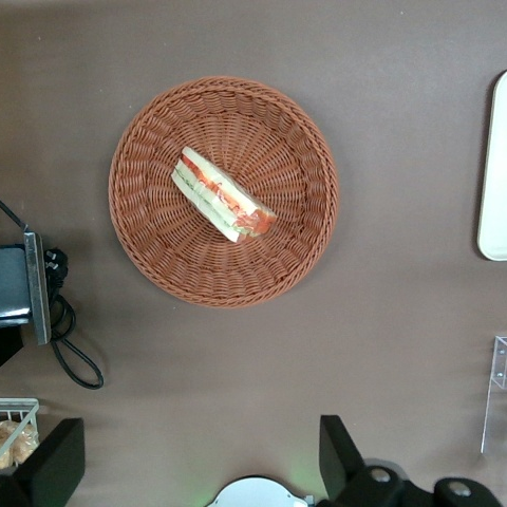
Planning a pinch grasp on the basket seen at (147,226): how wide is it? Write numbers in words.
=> Twenty-nine centimetres
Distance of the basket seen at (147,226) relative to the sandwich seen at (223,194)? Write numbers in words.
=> Fifteen centimetres
